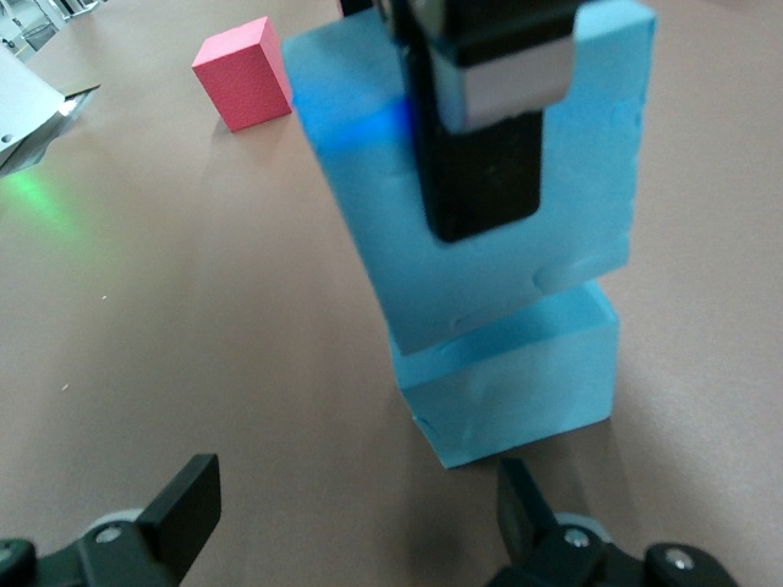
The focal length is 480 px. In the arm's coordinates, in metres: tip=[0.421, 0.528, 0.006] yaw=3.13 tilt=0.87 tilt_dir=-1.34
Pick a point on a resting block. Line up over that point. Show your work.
Resting block: pixel (513, 385)
Going straight down, the gripper lands at: (380, 485)
Offset right in the image ≈ 0.056 m
Offset up in the image ≈ 0.010 m
Image right, in the arm's axes = (cos(yaw), sin(yaw)) = (cos(3.13), sin(3.13)) = (-1.000, 0.012)
Image up, in the arm's axes = (-sin(yaw), cos(yaw)) = (-0.012, -1.000)
Move = offset right × image right + offset up × image up = 0.056 × (-1.000, 0.012) + 0.010 × (-0.012, -1.000) = (-0.056, -0.009) m
New position = tip + move = (0.421, 0.528) + (-0.056, -0.009) = (0.365, 0.519) m
Distance to move = √((-0.056)² + (-0.009)²) = 0.057 m
Lined up before the move (within 0.02 m)? 0.057 ≥ 0.02, so no
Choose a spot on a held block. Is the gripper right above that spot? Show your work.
Held block: pixel (354, 208)
Going straight down, the gripper lands at: (380, 485)
Offset right in the image ≈ 0.035 m (measured parallel to the ground, though from here the point appears left of the landing spot)
Offset up in the image ≈ 0.006 m
Image right, in the arm's axes = (cos(yaw), sin(yaw)) = (cos(3.13), sin(3.13)) = (-1.000, 0.012)
Image up, in the arm's axes = (-sin(yaw), cos(yaw)) = (-0.012, -1.000)
Move = offset right × image right + offset up × image up = 0.035 × (-1.000, 0.012) + 0.006 × (-0.012, -1.000) = (-0.035, -0.006) m
New position = tip + move = (0.421, 0.528) + (-0.035, -0.006) = (0.386, 0.522) m
Distance to move = √((-0.035)² + (-0.006)²) = 0.036 m
Lined up (within 0.02 m)? 0.036 ≥ 0.02, so no
